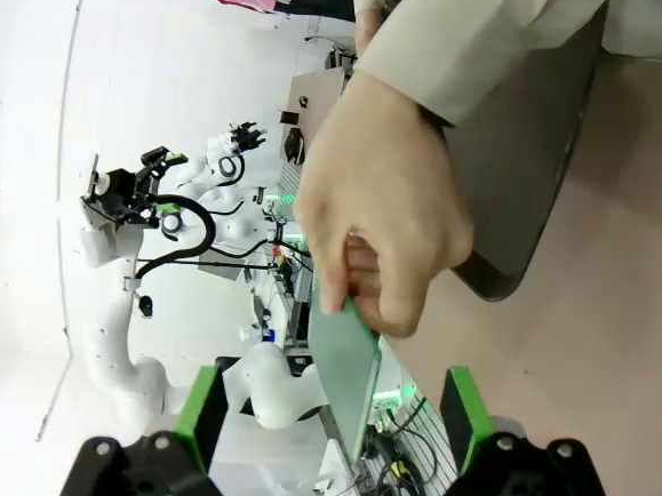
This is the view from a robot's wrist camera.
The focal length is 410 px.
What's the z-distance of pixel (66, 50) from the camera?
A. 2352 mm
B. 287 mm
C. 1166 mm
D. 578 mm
A. 2352 mm
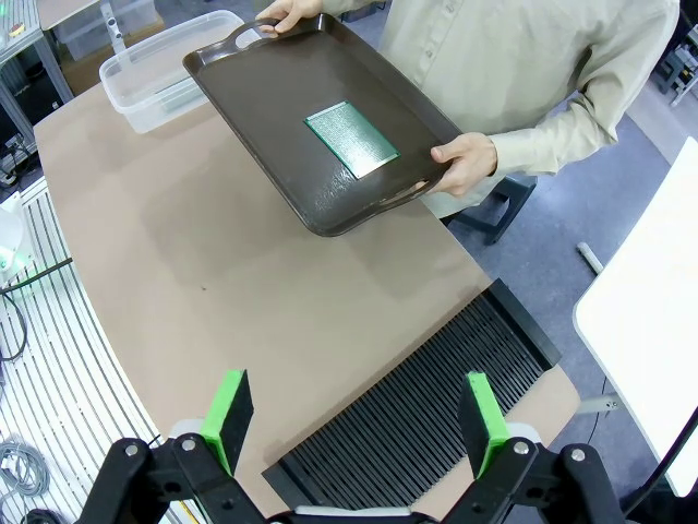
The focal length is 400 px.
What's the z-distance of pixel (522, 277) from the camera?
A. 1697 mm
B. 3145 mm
A. 1697 mm
